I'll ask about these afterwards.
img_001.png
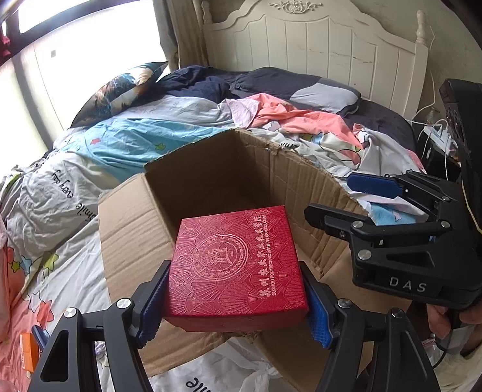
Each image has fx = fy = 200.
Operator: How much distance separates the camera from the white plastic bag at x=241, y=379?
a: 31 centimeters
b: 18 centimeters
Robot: b
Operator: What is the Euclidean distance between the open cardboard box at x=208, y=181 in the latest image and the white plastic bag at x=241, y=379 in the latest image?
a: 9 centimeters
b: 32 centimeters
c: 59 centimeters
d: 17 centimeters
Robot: b
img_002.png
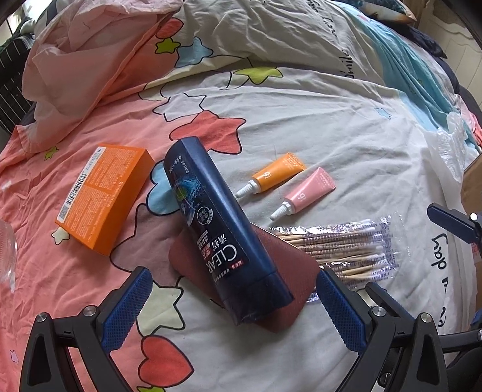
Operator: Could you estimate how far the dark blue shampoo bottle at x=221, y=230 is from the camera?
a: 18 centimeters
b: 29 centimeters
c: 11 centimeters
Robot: c
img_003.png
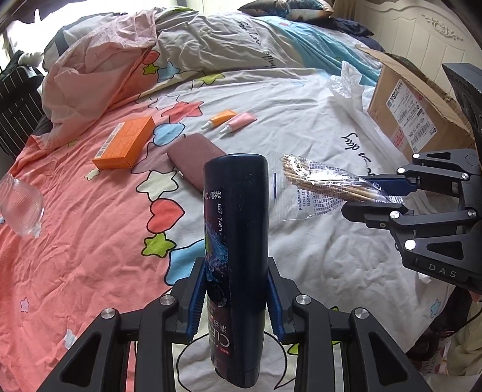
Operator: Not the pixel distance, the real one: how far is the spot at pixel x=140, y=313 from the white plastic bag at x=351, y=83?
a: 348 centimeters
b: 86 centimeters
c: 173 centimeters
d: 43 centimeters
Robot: d
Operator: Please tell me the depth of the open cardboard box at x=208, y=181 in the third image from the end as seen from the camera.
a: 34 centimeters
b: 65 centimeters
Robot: a
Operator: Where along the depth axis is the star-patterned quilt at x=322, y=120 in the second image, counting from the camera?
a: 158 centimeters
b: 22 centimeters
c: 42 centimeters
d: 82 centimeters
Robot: b
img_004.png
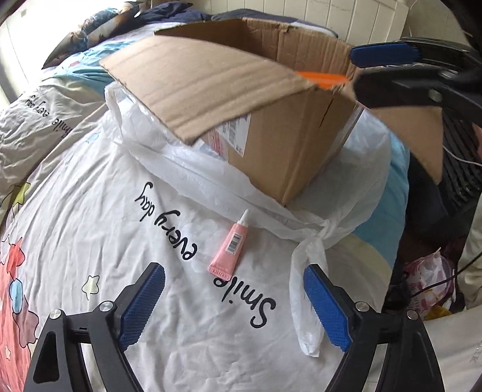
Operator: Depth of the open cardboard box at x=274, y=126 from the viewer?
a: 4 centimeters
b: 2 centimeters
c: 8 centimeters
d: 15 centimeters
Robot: d
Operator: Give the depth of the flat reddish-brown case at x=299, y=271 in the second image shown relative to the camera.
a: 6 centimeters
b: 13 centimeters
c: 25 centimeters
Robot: b
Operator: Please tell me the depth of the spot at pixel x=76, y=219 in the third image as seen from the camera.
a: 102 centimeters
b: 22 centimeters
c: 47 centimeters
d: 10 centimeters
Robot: b
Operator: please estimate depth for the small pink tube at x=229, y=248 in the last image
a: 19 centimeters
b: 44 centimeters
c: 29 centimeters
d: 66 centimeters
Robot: a
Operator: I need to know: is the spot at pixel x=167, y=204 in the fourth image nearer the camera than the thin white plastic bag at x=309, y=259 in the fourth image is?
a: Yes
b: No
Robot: b
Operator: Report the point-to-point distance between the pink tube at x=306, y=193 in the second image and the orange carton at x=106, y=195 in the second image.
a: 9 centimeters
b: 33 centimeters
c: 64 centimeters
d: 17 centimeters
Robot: d
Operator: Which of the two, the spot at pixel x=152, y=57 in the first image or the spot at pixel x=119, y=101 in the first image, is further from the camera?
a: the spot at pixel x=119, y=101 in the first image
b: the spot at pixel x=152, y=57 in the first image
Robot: b
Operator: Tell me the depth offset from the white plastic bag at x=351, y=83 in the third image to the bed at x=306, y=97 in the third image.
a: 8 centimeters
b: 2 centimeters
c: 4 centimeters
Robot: a
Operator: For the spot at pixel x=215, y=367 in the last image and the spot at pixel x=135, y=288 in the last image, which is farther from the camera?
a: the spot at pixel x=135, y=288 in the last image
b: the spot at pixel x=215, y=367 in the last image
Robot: b
